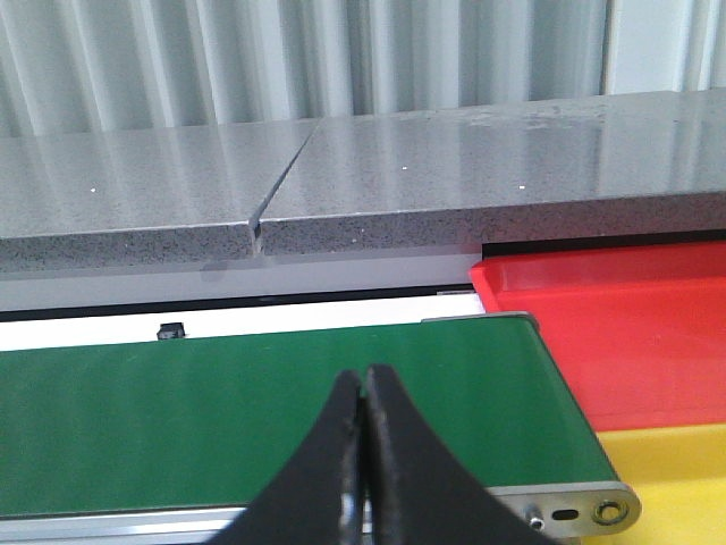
[INFO] depth of point (256, 45) (centimetres): 109.0
[INFO] depth of point (96, 428) (centimetres): 31.1
[INFO] depth of point (225, 283) (centimetres): 57.4
[INFO] depth of point (594, 304) (centimetres): 52.8
[INFO] depth of point (49, 489) (centimetres): 27.2
[INFO] depth of point (202, 249) (centimetres): 54.3
[INFO] point (87, 469) depth value (centimetres): 28.3
